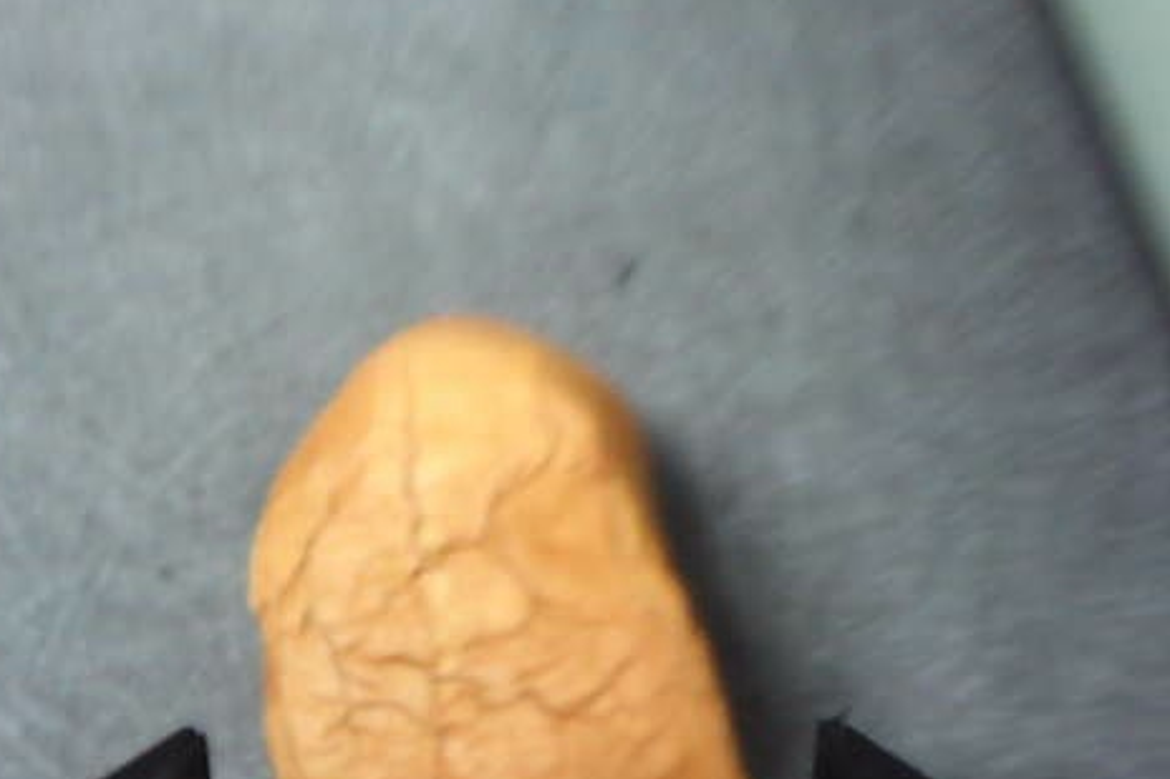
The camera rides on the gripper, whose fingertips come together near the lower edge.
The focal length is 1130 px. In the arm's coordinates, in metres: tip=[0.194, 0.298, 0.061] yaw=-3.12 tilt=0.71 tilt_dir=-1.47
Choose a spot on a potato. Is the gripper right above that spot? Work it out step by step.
Potato: at (490, 724)
Where the gripper would land: (518, 763)
Gap right in the picture ≈ -0.002 m
Gap up in the picture ≈ 0.003 m
Picture right, in the arm's axes = (cos(yaw), sin(yaw)) = (cos(-3.12), sin(-3.12)) = (-1.000, -0.022)
Picture up, in the arm's axes = (-sin(yaw), cos(yaw)) = (0.022, -1.000)
Move = gap right × picture right + gap up × picture up = -0.002 × (-1.000, -0.022) + 0.003 × (0.022, -1.000) = (0.002, -0.003) m
Goal = tip + move = (0.194, 0.298) + (0.002, -0.003) = (0.196, 0.295) m
Length of the move = √(0.002² + (-0.003)²) = 0.004 m
Lined up (within 0.02 m)? 0.004 < 0.02, so yes
